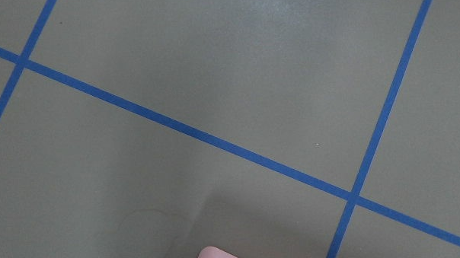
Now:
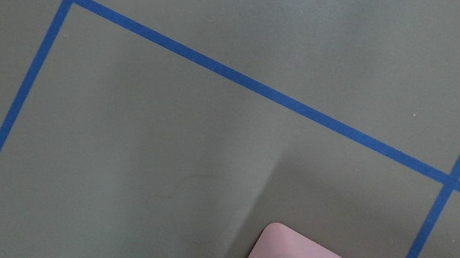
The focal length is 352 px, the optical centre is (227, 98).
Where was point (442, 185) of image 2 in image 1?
[346, 201]
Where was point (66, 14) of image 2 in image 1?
[19, 77]
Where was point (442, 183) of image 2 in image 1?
[345, 199]
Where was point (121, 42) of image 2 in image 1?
[68, 98]
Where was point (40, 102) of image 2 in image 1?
out of view
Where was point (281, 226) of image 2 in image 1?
[213, 249]
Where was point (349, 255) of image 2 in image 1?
out of view
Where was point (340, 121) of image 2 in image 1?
[257, 153]
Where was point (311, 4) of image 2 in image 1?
[227, 59]
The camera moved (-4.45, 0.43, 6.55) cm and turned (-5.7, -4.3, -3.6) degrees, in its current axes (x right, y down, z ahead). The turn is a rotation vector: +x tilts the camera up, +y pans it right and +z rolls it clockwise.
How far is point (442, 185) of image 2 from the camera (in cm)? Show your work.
Same point in image 1: (346, 201)
Lens distortion: small
Without the rotation = (346, 201) rotated by (5.7, 4.3, 3.6) degrees = (367, 174)
Parallax in x = 367 - 442 = -75 px
Pixels from centre = 367 - 227 = 140 px
Depth = (focal length * move right - pixels from centre * move ahead) / parallax = (352 * (-4.45) - 140 * 6.55) / (-75) = (-1566.4 - 917) / (-75) = -2483.4 / (-75) = 33.1 cm
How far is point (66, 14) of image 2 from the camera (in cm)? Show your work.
Same point in image 1: (19, 77)
Lens distortion: small
Without the rotation = (19, 77) rotated by (5.7, 4.3, 3.6) degrees = (54, 31)
Parallax in y = 31 - 14 = 17 px
Pixels from centre = 31 - 98 = -67 px
Depth = (focal length * move down - pixels from centre * move ahead) / parallax = (352 * 0.43 - (-67) * 6.55) / 17 = (151.36 - (-438.85)) / 17 = 590.21 / 17 = 34.7 cm
